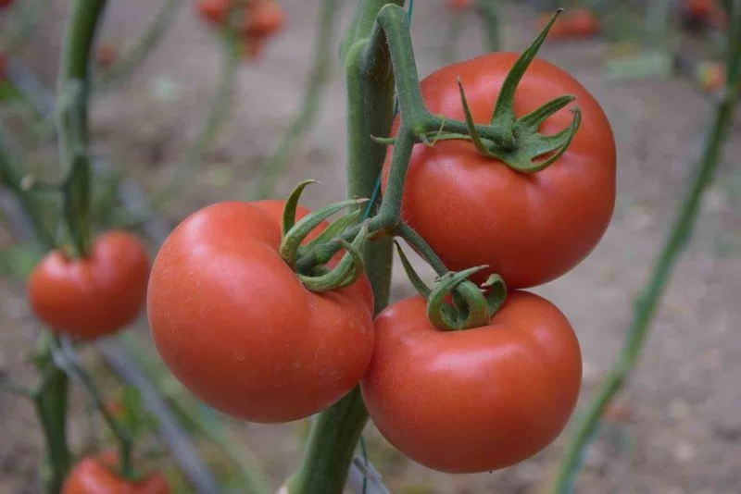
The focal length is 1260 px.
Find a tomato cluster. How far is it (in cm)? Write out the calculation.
Location: (399, 351)
Endpoints: (184, 384), (614, 199)
Size in pixels = √((614 − 184)² + (384 − 199)²) = 468 px
Real size ≈ 15.0 cm
Distance = focal length × real size / size in pixels = 1260 × 15.0 / 468 = 40.4 cm
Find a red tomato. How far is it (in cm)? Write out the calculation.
Location: (505, 195)
Endpoints: (473, 58), (542, 282)
Size in pixels = √((542 − 473)² + (282 − 58)²) = 234 px
Real size ≈ 7.7 cm
Distance = focal length × real size / size in pixels = 1260 × 7.7 / 234 = 41.5 cm
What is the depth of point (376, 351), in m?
0.419
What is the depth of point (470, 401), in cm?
39.6
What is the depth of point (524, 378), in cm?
39.8
